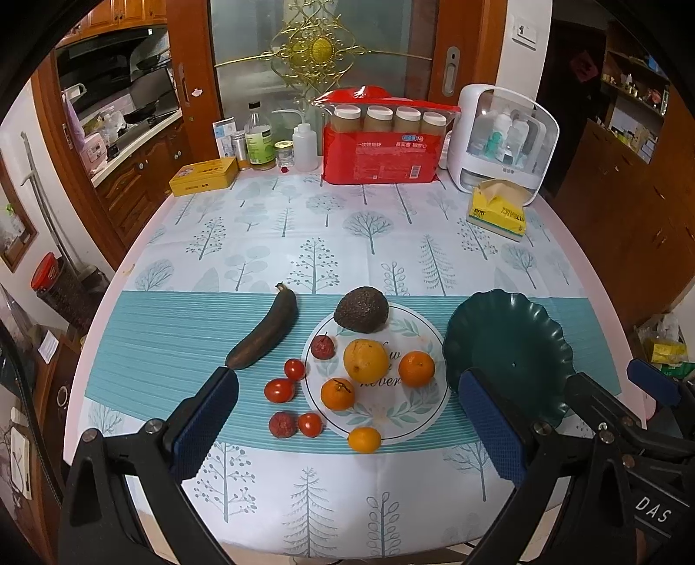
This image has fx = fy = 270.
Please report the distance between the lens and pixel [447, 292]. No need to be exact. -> 41 cm
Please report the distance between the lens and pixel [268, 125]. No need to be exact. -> 57 cm
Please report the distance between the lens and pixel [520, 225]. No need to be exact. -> 46 cm
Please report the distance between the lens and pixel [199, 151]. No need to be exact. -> 67 cm
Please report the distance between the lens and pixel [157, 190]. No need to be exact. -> 133 cm
